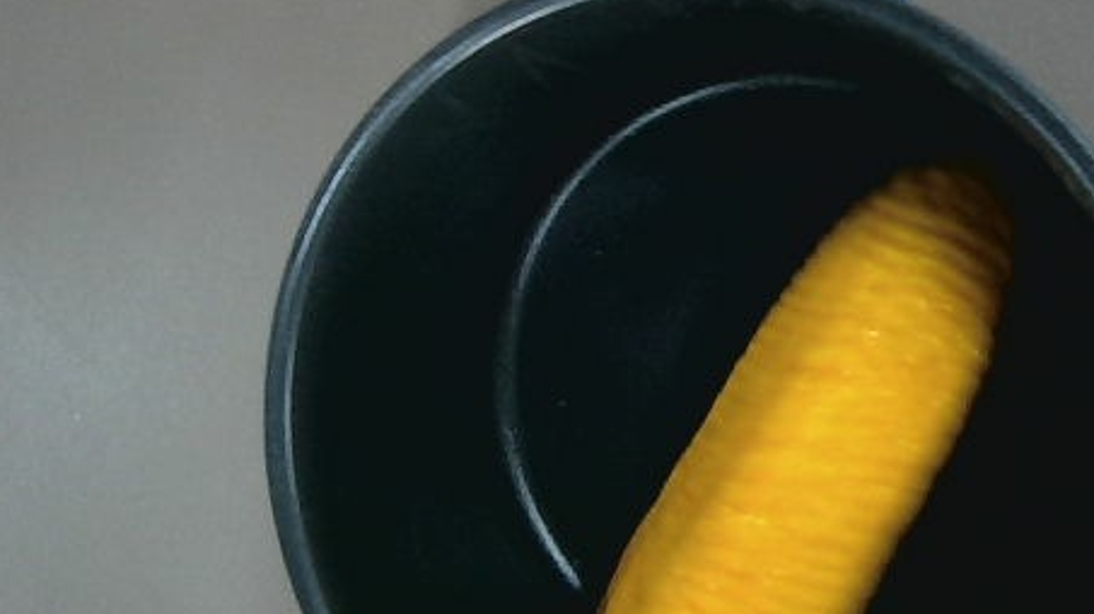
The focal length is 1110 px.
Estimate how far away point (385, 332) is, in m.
0.252
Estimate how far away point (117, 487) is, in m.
0.354
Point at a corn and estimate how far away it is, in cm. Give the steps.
Pixel: (759, 554)
Endpoints: (708, 416), (906, 527)
Size in pixels = sqrt((906 - 708)^2 + (527 - 416)^2) = 227 px
True size: about 4.5 cm
Depth = focal length * true size / size in pixels = 1110 * 4.5 / 227 = 22.0 cm
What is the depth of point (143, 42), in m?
0.344
